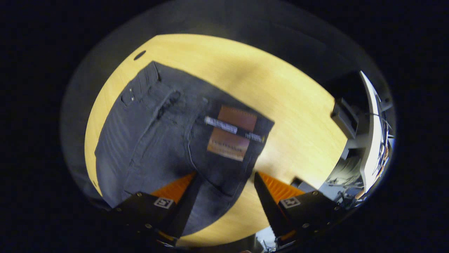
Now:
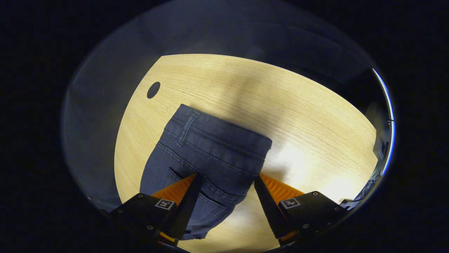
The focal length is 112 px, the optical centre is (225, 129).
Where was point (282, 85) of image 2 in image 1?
[217, 48]
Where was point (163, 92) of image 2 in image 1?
[145, 56]
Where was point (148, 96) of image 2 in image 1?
[134, 60]
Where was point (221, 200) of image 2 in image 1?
[145, 116]
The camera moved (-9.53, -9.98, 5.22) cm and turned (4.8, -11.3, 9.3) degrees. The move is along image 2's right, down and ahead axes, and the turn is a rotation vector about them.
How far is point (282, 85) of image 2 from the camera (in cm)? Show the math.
Same point in image 1: (217, 48)
Lens distortion: too large to triangulate
Depth by eye ≈ 14.0 cm
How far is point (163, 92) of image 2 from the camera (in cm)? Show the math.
Same point in image 1: (145, 56)
Lens distortion: too large to triangulate
Depth by eye ≈ 22.1 cm
